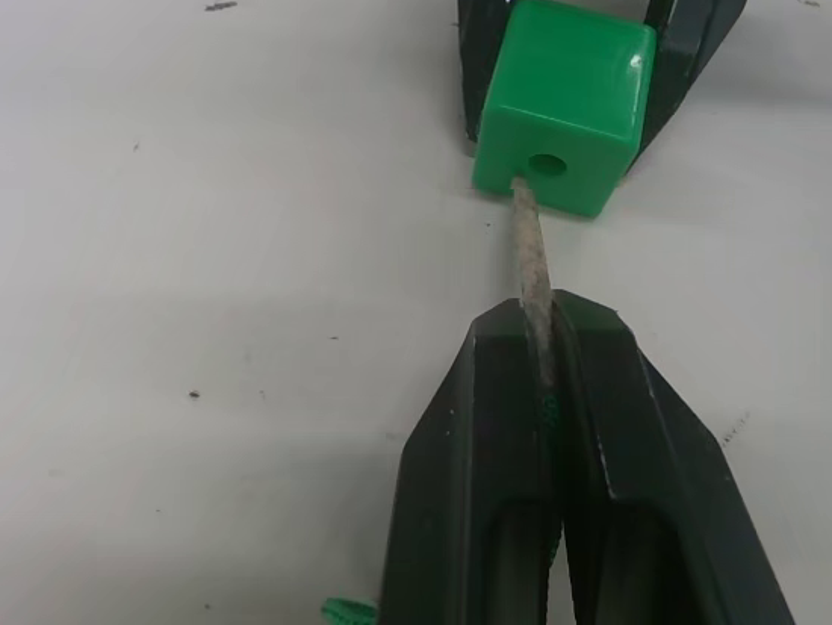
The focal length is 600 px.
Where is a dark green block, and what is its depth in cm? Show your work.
Position in the image: (565, 103)
Edges: (541, 202), (591, 12)
Span in the image = sqrt((591 - 541)^2 + (202 - 12)^2) = 196 px
True span ≈ 3.9 cm
Depth = focal length * true span / span in the image = 600 * 3.9 / 196 = 11.9 cm
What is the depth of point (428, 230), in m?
0.124
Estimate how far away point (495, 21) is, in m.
0.124
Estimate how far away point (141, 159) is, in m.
0.130
